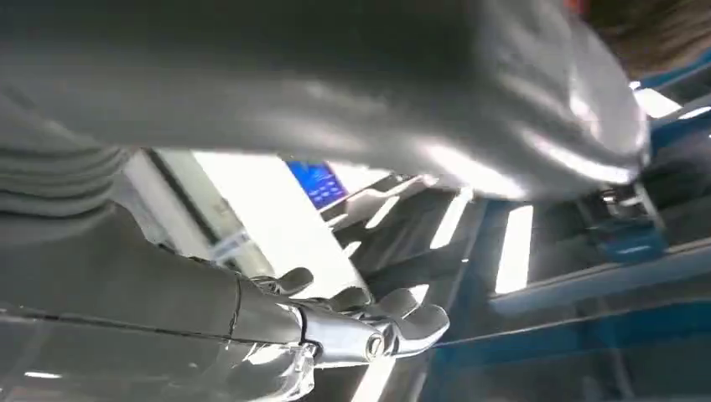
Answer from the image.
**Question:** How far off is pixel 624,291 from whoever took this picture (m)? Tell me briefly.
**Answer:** Roughly 1.97m from the viewpoint.

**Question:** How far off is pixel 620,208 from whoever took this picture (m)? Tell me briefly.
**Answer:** Roughly 1.79m from the viewpoint.

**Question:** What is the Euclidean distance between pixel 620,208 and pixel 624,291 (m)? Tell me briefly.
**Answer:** Around 0.51m, point to point.

